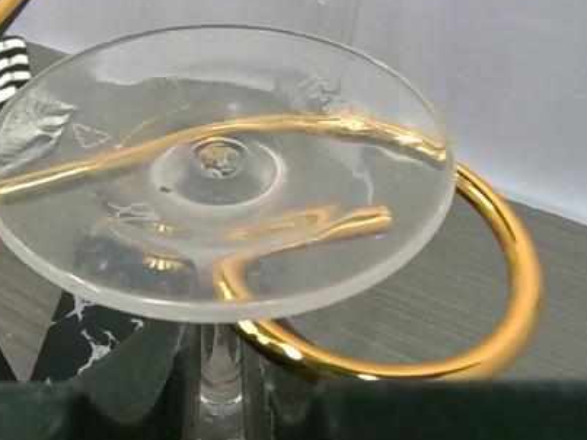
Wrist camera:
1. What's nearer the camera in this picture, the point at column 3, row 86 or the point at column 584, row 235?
The point at column 584, row 235
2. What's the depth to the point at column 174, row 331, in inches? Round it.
Approx. 4 in
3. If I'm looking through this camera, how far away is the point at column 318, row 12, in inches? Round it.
Approx. 21 in
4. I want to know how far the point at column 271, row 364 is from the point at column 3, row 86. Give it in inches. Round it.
Approx. 25 in
